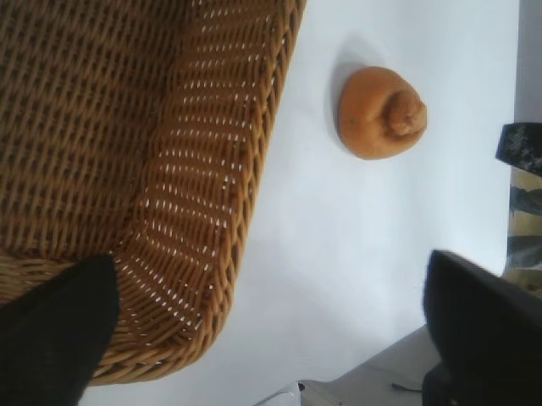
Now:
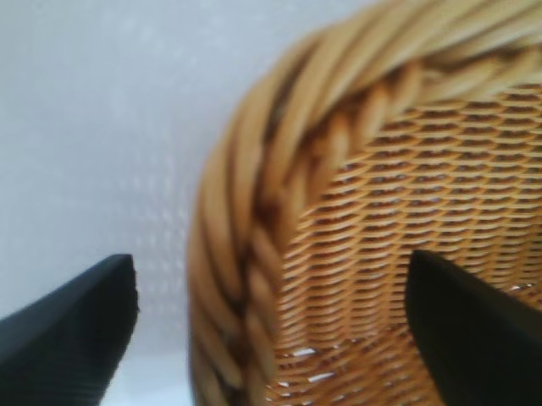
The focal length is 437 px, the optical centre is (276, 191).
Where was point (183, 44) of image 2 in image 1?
out of view
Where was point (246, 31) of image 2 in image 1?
out of view
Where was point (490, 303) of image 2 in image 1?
on the gripper
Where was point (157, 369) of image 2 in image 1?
out of view
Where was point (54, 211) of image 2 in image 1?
out of view
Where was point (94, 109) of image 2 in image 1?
out of view
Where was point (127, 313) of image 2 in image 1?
on the gripper
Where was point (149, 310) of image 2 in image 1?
out of view
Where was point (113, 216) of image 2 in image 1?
out of view
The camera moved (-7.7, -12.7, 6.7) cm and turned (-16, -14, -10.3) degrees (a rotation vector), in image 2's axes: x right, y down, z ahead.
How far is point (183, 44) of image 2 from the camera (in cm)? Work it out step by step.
Same point in image 1: out of view, so can't triangulate
Estimated depth ≈ 13.5 cm
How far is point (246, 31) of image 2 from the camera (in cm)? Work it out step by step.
Same point in image 1: out of view, so can't triangulate
Estimated depth ≈ 14.0 cm
